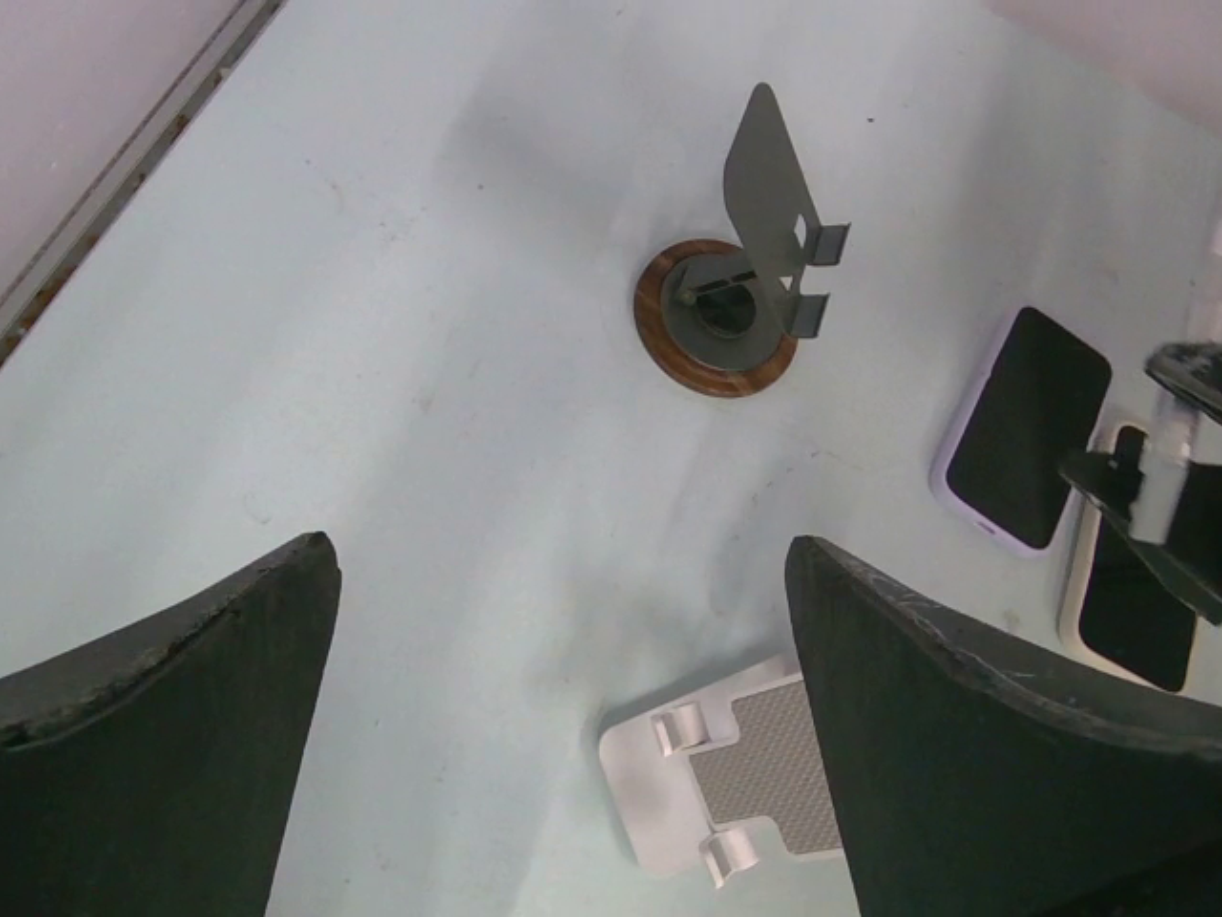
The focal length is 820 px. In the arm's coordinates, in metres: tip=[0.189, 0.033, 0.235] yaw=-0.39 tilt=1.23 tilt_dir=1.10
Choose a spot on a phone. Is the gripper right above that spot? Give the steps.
Phone: at (1035, 392)
Going straight down, the gripper lands at: (450, 670)
Offset right in the picture ≈ 0.330 m
Offset up in the picture ≈ 0.160 m
Picture right, in the arm's axes = (cos(yaw), sin(yaw)) = (cos(-0.39), sin(-0.39)) = (0.925, -0.380)
Picture up, in the arm's axes = (-sin(yaw), cos(yaw)) = (0.380, 0.925)
Move = offset right × picture right + offset up × picture up = 0.330 × (0.925, -0.380) + 0.160 × (0.380, 0.925) = (0.366, 0.023) m
New position = tip + move = (0.189, 0.033) + (0.366, 0.023) = (0.555, 0.056) m
Length of the move = √(0.366² + 0.023²) = 0.367 m
Lined up (within 0.02 m)? 0.367 ≥ 0.02, so no
